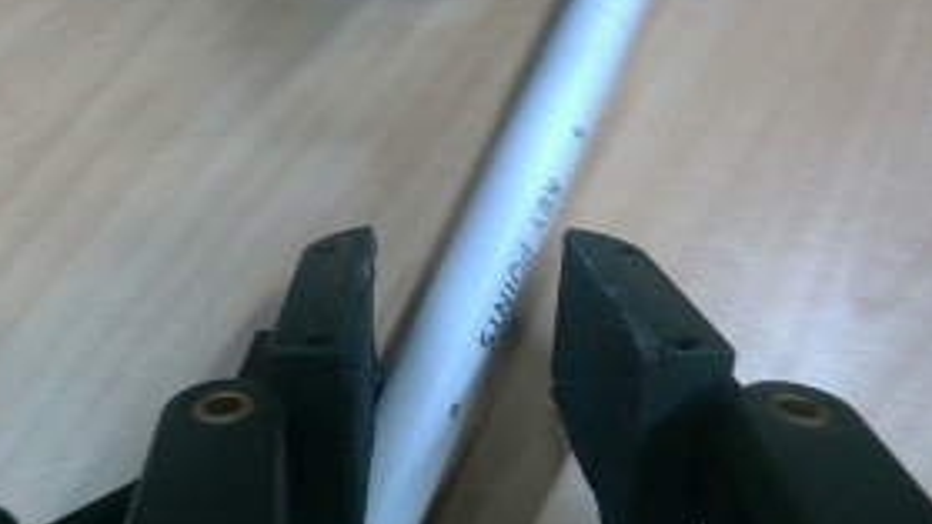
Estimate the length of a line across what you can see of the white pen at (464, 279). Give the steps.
Actual size ~ 1.3 cm
Edge pixels: (438, 267), (514, 302)
Size in the image = sqrt((514 - 438)**2 + (302 - 267)**2) = 84 px
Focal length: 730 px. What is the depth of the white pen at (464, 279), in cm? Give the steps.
Depth = focal length * actual size / size in the image = 730 * 1.3 / 84 = 11.3 cm
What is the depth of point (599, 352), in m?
0.080
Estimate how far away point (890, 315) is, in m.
0.114
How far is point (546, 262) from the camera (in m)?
0.118
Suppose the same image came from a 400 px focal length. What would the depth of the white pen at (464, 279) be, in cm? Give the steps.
Depth = focal length * actual size / size in the image = 400 * 1.3 / 84 = 6.2 cm
